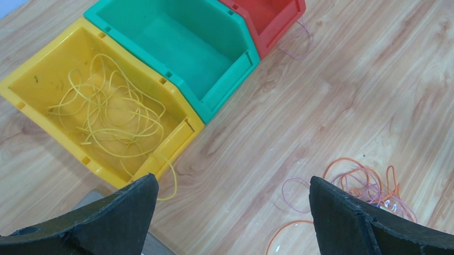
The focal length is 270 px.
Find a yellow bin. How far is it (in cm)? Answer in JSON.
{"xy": [34, 87], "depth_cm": 29.2}
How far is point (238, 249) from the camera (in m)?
0.327
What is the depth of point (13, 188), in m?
0.316
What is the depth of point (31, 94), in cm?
29.4
